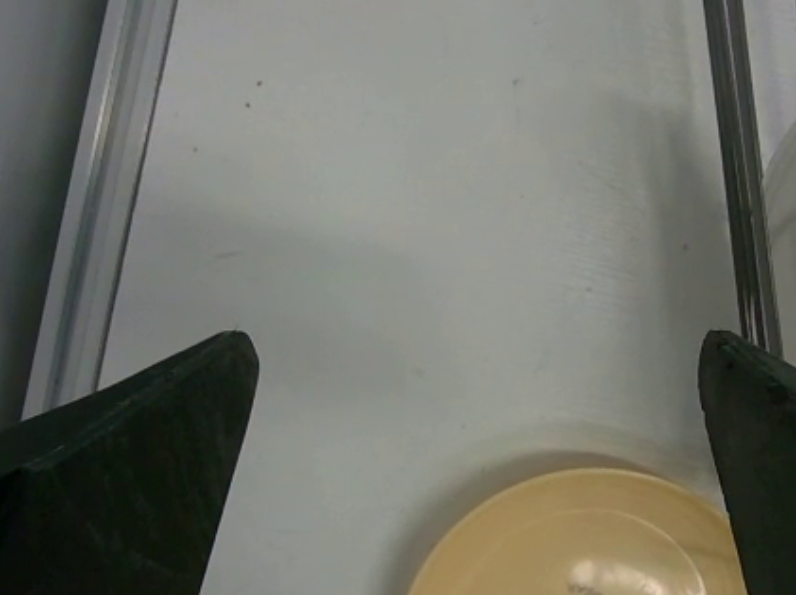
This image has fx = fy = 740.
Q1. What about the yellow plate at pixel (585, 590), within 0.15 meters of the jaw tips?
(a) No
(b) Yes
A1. a

